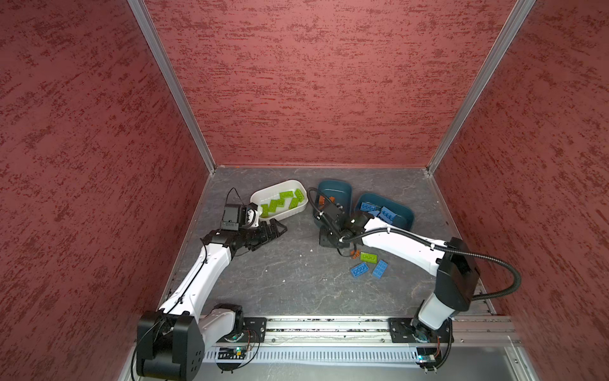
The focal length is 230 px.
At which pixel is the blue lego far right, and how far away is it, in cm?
(381, 268), 87.5 cm
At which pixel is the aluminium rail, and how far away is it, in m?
(281, 331), 0.765 m
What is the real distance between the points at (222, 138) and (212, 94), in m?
0.231
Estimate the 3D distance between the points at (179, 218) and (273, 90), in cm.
67.5
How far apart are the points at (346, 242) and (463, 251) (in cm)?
26.1
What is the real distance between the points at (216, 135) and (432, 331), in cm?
114.8
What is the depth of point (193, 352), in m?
0.412
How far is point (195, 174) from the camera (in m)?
1.122
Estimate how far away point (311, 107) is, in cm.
100.3
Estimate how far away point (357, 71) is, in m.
0.887
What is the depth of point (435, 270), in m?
0.471
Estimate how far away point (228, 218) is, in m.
0.650
